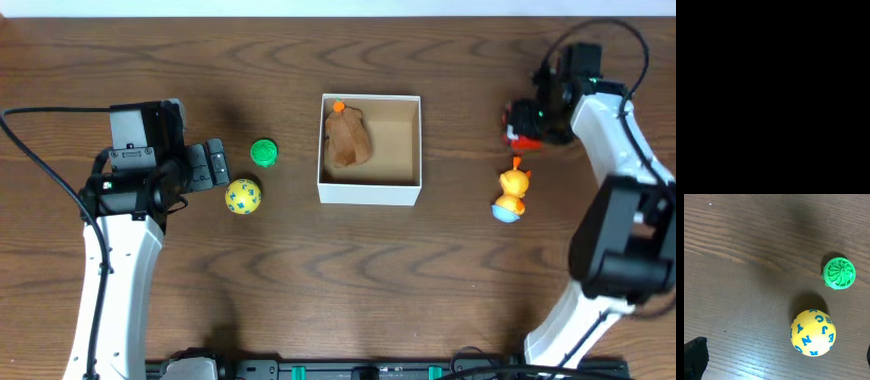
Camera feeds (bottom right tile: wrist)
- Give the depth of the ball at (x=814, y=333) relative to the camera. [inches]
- approx. 8.5 in
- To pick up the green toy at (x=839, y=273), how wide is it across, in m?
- approx. 0.053 m
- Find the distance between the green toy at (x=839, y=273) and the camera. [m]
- approx. 0.263 m
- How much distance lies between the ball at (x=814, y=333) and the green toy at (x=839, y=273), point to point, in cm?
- approx. 10.5 cm
